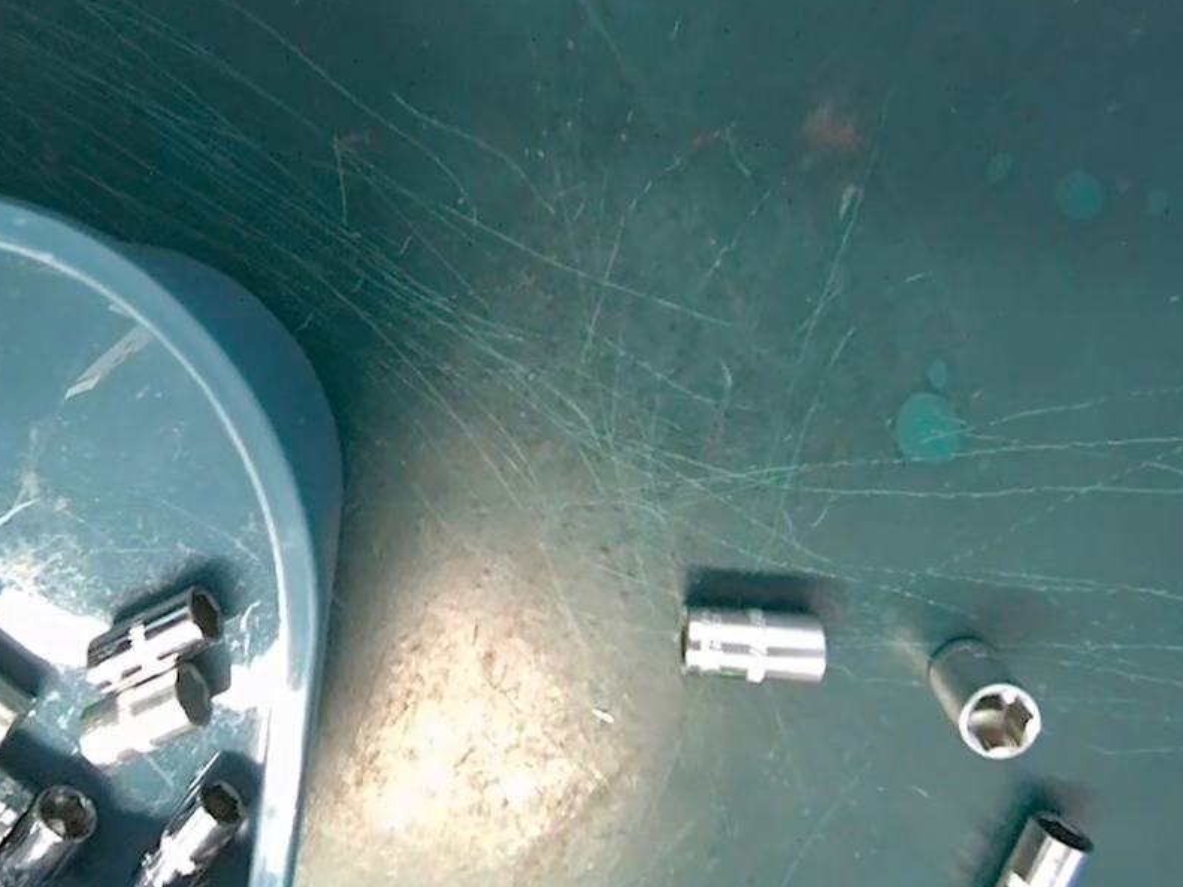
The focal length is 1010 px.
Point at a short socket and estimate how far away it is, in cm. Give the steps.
Position in the image: (148, 711)
Opposite edges: (78, 747), (206, 687)
Size in pixels = sqrt((206 - 78)^2 + (747 - 687)^2) = 141 px
Actual size: about 2.8 cm
Depth = focal length * actual size / size in pixels = 1010 * 2.8 / 141 = 20.1 cm
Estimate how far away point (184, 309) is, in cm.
12.7
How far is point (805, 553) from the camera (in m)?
0.20
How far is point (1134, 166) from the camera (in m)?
0.18
